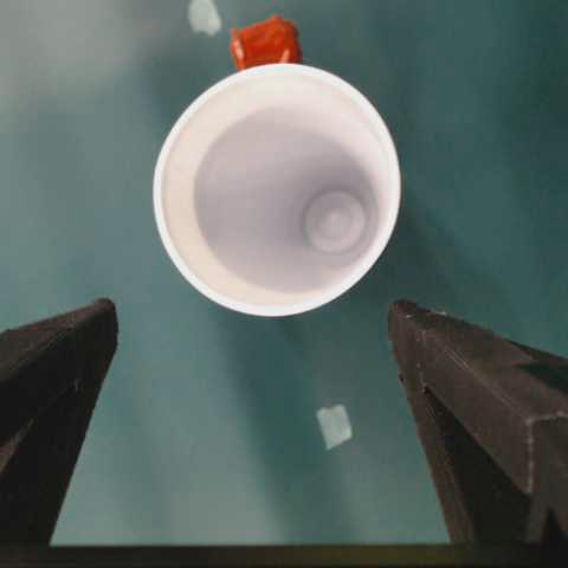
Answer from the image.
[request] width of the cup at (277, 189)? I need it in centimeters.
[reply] 7.9 cm
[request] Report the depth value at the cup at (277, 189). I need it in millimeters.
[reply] 287 mm
